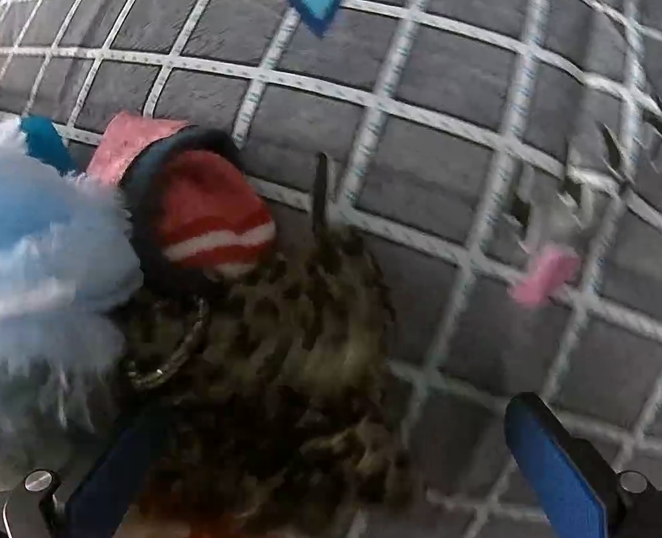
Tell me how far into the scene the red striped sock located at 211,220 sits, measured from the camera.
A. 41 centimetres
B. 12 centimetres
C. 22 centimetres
B
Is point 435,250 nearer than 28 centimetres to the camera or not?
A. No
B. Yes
B
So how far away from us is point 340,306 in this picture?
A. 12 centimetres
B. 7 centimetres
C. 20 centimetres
A
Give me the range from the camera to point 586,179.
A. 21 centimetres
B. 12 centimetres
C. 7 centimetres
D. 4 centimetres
B
